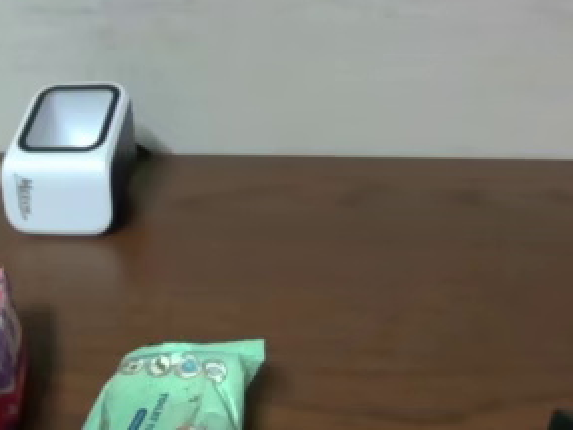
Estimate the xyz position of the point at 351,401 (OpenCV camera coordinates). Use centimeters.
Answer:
(3.3, 9.7, 33.8)

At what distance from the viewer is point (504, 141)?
1.954ft

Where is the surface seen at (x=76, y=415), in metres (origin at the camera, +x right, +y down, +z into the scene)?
(-0.111, 0.106, 0.324)

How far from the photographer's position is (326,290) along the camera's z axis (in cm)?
42.5

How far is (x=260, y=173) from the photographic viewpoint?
0.58 m

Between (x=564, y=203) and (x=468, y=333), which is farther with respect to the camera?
(x=564, y=203)

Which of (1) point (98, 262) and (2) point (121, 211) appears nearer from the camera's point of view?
(1) point (98, 262)

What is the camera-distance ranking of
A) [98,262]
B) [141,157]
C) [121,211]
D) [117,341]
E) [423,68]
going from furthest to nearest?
[141,157], [423,68], [121,211], [98,262], [117,341]

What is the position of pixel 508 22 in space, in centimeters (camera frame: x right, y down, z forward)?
(17.4, -15.3, 54.6)

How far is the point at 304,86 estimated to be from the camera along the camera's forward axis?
58.1cm

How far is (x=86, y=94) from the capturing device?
20.25 inches

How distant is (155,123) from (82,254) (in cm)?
19.0

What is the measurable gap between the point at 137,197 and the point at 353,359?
0.26 m

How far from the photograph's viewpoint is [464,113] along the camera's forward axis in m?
0.58

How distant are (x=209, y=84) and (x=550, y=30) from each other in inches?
11.11

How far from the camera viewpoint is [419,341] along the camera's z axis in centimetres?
38.0

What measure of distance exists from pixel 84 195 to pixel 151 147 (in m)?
0.17

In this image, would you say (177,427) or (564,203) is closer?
(177,427)

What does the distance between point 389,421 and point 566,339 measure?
0.409 feet

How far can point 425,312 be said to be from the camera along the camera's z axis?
405 mm

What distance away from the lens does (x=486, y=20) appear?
546 mm

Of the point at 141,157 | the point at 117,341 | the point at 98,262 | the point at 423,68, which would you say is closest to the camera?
the point at 117,341

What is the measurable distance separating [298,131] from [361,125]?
0.06 m
